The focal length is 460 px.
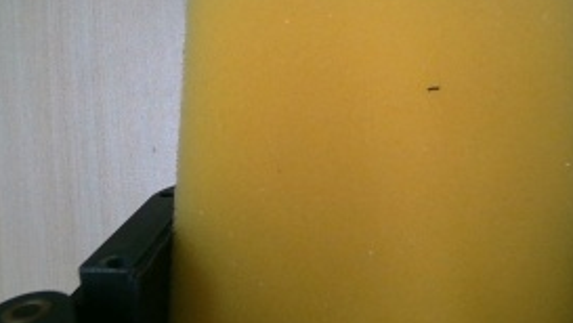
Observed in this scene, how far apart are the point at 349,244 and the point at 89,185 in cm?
13.6

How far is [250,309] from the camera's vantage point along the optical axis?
0.072 m

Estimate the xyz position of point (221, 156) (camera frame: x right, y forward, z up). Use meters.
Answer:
(-0.010, 0.072, 0.001)

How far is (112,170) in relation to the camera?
0.177 metres

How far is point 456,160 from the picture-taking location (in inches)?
2.74

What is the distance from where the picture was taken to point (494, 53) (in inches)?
2.64

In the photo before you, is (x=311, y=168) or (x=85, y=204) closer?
(x=311, y=168)

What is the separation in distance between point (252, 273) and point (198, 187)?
16mm

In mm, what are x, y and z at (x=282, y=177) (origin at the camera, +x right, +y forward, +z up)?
(-1, 72, -3)

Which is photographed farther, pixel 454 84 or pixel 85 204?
pixel 85 204

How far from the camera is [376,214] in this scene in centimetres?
7.1

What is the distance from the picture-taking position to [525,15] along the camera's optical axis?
6.6 centimetres

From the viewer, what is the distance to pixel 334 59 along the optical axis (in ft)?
0.222

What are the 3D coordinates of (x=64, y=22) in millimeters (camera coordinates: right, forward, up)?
(-88, 189, 55)

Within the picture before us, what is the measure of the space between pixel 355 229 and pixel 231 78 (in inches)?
1.19

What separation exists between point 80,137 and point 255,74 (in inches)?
5.28

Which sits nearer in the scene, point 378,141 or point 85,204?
point 378,141

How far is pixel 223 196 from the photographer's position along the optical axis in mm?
72

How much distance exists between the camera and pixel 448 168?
7.0cm

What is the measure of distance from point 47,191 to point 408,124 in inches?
6.20

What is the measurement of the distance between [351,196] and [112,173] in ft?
0.426
